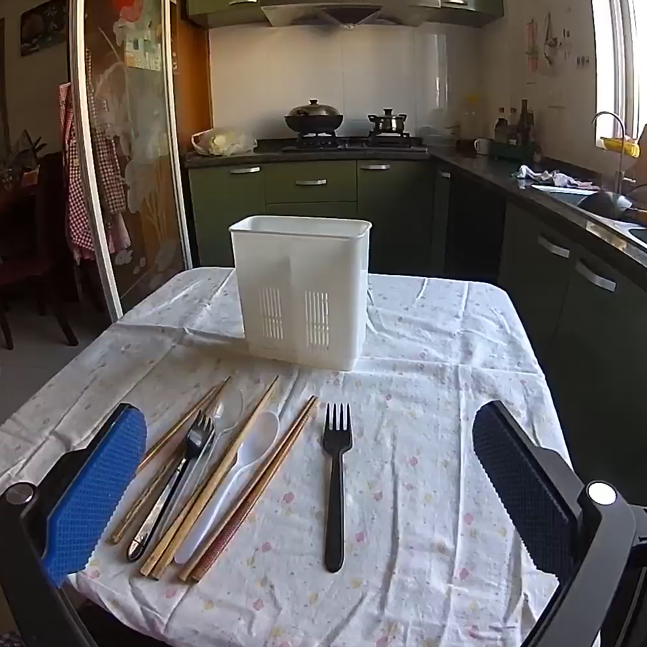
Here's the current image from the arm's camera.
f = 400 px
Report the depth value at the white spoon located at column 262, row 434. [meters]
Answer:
I'd estimate 0.354m.
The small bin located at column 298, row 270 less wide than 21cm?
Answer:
Yes.
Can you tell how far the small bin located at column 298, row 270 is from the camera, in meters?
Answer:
Estimated at 0.406m.
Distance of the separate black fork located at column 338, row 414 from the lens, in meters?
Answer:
I'd estimate 0.383m.
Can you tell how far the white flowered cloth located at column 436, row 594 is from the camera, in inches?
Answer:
Estimated at 8.1in.
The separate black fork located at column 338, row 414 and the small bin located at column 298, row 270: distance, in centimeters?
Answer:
I'd say 14.9cm.
